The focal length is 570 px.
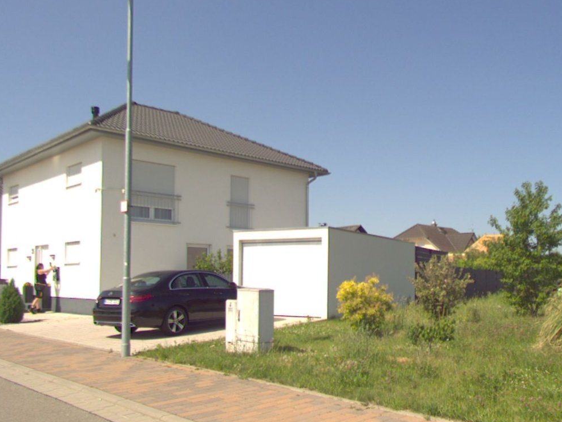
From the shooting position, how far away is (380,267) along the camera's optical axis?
18.7 meters

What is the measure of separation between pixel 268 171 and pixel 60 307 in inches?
360

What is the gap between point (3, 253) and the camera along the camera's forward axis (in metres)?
27.0

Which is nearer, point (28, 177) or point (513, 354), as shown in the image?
point (513, 354)

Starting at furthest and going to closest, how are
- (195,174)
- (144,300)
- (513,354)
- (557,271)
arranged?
(195,174) → (557,271) → (144,300) → (513,354)

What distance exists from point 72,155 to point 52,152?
3.27 feet

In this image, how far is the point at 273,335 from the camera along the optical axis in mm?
9270

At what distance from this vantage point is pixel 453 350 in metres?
9.47

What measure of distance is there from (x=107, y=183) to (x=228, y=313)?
1105 cm

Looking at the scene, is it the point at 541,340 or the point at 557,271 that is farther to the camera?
the point at 557,271

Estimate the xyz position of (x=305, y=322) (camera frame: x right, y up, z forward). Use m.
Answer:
(0.69, -2.93, 15.29)

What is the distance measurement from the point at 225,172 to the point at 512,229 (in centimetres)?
1076

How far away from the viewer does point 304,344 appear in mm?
10787

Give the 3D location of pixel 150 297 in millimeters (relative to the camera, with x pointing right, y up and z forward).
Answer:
(-2714, -1790, 12431)

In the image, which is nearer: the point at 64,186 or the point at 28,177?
the point at 64,186

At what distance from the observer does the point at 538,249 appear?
57.7ft

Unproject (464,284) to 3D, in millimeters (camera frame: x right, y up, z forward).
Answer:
(4621, -1780, 13809)

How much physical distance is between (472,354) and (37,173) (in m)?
20.0

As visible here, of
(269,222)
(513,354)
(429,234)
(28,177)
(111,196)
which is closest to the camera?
(513,354)

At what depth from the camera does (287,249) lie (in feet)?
54.6

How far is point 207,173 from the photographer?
71.6 feet

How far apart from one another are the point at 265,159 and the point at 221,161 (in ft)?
6.35

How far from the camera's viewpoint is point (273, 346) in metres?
8.67
